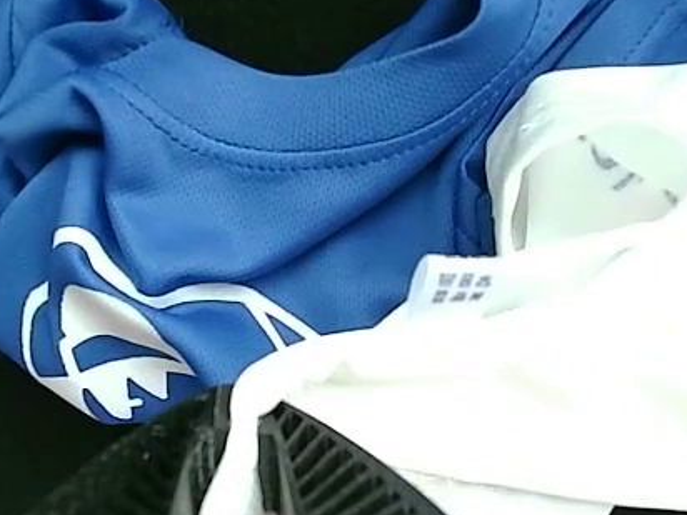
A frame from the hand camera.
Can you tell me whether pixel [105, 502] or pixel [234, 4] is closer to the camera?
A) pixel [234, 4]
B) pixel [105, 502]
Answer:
B
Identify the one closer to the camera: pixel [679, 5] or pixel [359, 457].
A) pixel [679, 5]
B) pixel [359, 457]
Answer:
B
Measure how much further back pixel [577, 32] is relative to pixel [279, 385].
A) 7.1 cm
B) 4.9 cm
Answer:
B
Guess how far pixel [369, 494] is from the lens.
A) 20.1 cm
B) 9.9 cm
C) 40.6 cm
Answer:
B
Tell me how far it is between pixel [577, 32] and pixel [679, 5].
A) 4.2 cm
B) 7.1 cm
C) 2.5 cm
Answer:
C
